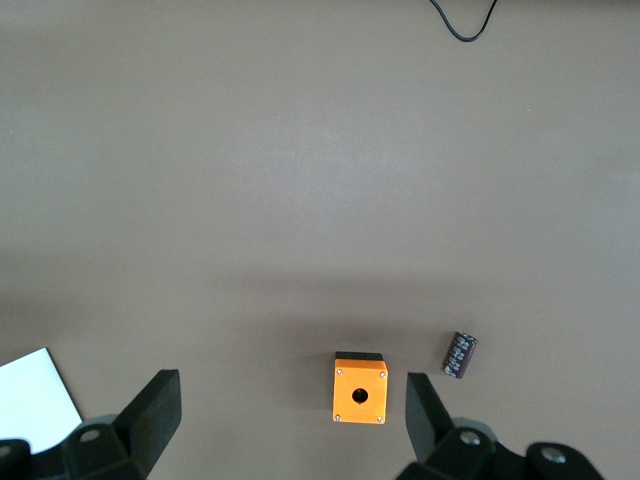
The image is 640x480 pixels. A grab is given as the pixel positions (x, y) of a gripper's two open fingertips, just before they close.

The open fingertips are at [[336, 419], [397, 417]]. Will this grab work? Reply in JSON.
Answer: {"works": false, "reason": "slips"}

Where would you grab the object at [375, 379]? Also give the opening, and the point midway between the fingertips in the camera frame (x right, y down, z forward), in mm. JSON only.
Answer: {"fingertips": [[327, 384], [390, 388]], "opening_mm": 90, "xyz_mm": [52, 209, 556]}

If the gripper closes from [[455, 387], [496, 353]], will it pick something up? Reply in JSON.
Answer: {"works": false, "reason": "misses"}

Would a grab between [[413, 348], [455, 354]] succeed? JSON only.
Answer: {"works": false, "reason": "finger_hits_object"}

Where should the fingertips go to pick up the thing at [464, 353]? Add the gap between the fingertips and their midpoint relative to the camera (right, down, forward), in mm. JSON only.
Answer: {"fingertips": [[435, 350], [477, 357]], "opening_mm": 63, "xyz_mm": [199, 167, 573]}

